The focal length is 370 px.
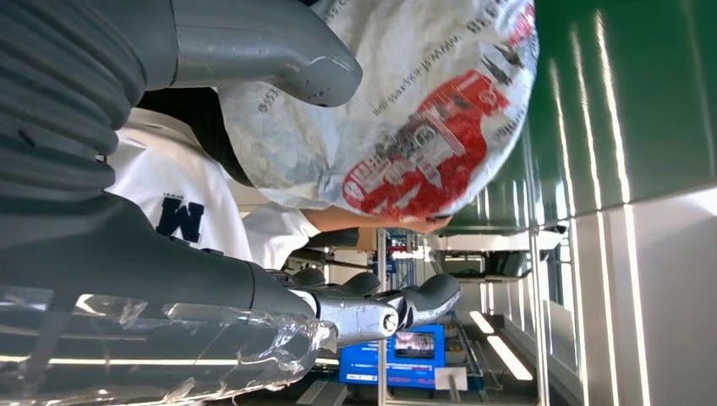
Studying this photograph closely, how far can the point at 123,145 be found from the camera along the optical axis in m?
0.72
